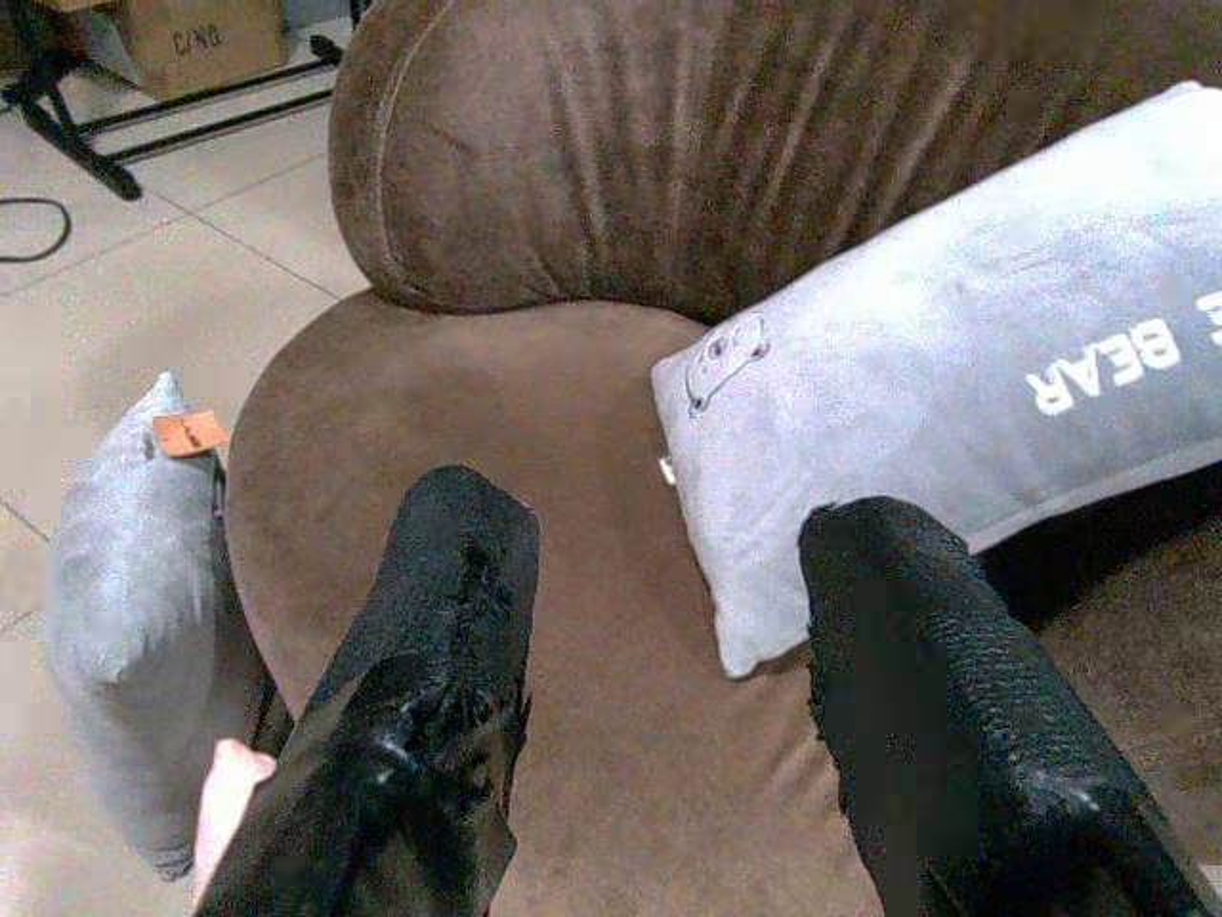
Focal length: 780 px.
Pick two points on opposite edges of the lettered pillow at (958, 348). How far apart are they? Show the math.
Real size ~ 19.9 cm
Edge pixels: (902, 224), (1036, 520)
Size in pixels = sqrt((1036 - 902)**2 + (520 - 224)**2) = 325 px
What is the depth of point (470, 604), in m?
0.072
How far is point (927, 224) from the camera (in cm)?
47.8
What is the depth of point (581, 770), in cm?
44.0
